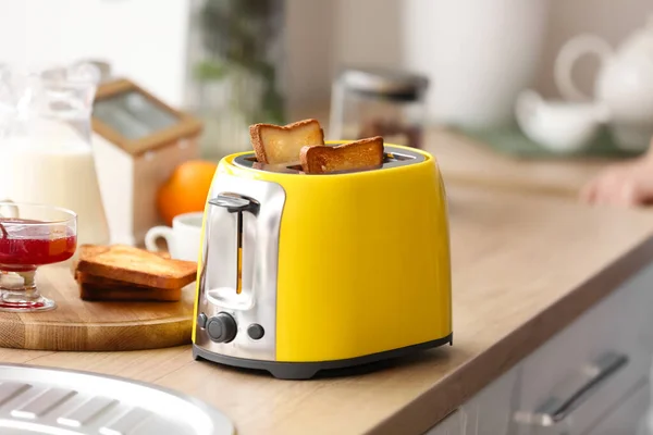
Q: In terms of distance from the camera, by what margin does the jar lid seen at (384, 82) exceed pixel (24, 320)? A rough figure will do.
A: The jar lid seen at (384, 82) sits 0.7 m further back.
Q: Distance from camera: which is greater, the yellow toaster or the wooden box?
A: The wooden box is more distant.
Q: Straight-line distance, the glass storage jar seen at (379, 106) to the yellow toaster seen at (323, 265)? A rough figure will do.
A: Close to 0.8 m.
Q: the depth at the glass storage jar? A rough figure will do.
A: 2.5 m from the camera.
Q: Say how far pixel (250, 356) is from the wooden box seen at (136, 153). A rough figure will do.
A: Approximately 0.4 m.
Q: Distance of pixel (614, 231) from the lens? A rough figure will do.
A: 2.4 m from the camera.
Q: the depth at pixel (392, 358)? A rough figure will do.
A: Its depth is about 1.7 m.
